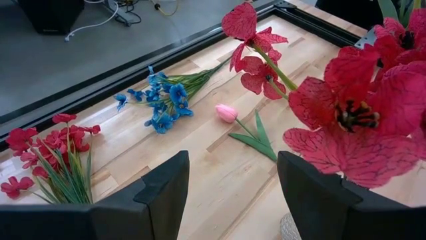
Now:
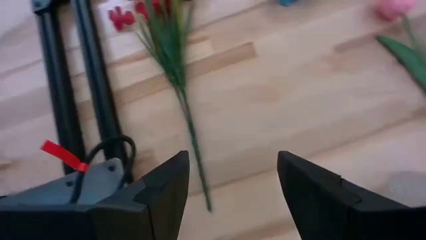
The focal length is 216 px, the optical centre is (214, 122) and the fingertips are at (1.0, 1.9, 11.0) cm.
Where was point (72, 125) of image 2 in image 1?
out of view
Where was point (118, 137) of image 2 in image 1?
out of view
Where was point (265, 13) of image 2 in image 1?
[150, 142]
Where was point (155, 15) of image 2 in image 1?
[54, 172]
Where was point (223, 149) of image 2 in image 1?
out of view
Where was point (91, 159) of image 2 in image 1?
out of view
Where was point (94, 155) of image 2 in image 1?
out of view
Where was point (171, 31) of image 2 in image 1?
[73, 180]
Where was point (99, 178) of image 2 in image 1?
out of view
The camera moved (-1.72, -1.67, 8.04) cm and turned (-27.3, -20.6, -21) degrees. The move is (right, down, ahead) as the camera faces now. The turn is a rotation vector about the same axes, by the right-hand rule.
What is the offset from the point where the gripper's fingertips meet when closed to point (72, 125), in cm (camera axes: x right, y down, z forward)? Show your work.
In image 1: out of view, so can't triangulate
Estimated depth: about 28.4 cm
Right of the camera: about -19.0 cm
Down from the camera: about 0.4 cm
Offset = (right, down, depth) - fingertips = (-19.0, 0.4, 28.4) - (1.0, 1.9, 11.0) = (-20.0, -1.5, 17.4) cm
Is that point where the fingertips would close? no
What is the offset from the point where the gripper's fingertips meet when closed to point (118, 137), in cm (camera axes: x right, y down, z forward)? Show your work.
In image 1: out of view, so can't triangulate
Estimated depth: about 27.4 cm
Right of the camera: about -12.3 cm
Down from the camera: about 2.0 cm
Offset = (right, down, depth) - fingertips = (-12.3, 2.0, 27.4) - (1.0, 1.9, 11.0) = (-13.3, 0.1, 16.4) cm
Is that point where the fingertips would close? no
